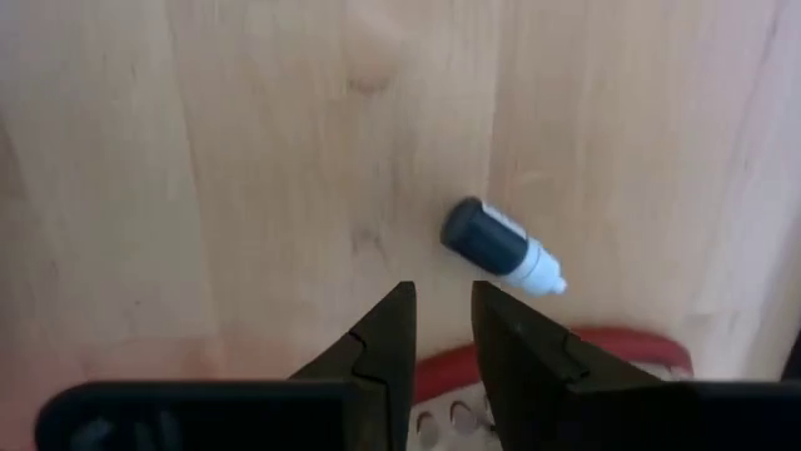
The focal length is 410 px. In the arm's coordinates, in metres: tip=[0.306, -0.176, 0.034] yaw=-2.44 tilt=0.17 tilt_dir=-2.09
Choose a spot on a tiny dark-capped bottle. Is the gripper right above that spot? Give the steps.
Tiny dark-capped bottle: at (502, 246)
Going straight down, the gripper lands at: (417, 251)
Offset right in the picture: about 0.024 m
Offset up in the picture: about 0.006 m
Picture right, in the arm's axes = (cos(yaw), sin(yaw)) = (cos(-2.44), sin(-2.44)) = (-0.764, -0.645)
Picture up, in the arm's axes = (-sin(yaw), cos(yaw)) = (0.645, -0.764)
Move = offset right * picture right + offset up * picture up = 0.024 * (-0.764, -0.645) + 0.006 * (0.645, -0.764) = (-0.014, -0.020) m
Target = tip + move = (0.306, -0.176) + (-0.014, -0.020) = (0.292, -0.196) m
Length of the move = sqrt((-0.014)^2 + (-0.020)^2) = 0.024 m
Lined up (within 0.02 m)? 0.024 >= 0.02, so no
